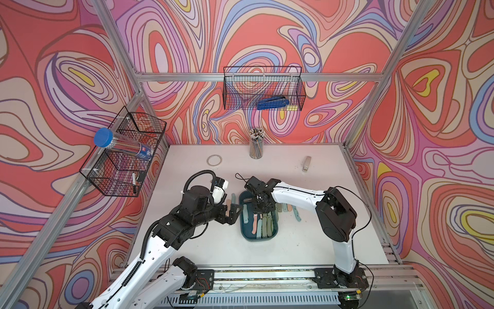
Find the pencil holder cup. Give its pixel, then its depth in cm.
(256, 135), 101.8 cm
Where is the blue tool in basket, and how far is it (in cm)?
(281, 101), 87.9 cm
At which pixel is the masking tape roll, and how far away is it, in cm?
(214, 160), 115.1 cm
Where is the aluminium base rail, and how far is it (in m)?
(234, 279), 0.760 m
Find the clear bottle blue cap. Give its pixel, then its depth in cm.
(104, 137), 63.3 cm
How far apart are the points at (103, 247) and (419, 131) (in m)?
1.30
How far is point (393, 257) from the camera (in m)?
0.82
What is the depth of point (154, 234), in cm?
47.8
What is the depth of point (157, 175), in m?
1.09
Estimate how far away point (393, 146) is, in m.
0.87
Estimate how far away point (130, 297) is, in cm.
41.2
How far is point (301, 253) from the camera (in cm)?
82.5
